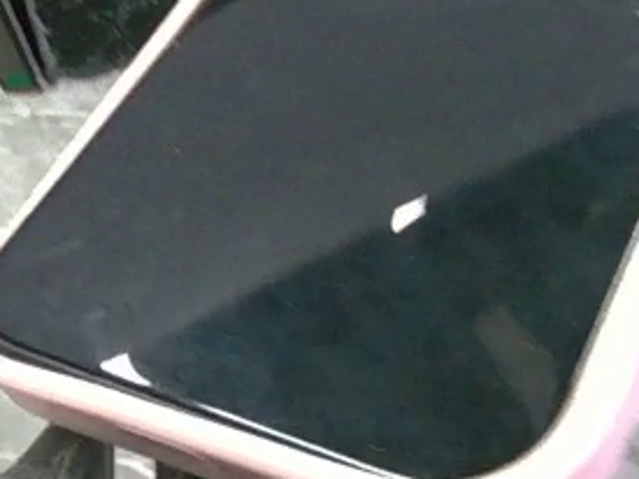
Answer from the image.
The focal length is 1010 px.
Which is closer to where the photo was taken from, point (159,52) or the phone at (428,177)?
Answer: The phone at (428,177)
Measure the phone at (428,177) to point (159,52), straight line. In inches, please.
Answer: 1.9 in
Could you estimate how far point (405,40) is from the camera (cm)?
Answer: 12.4 cm
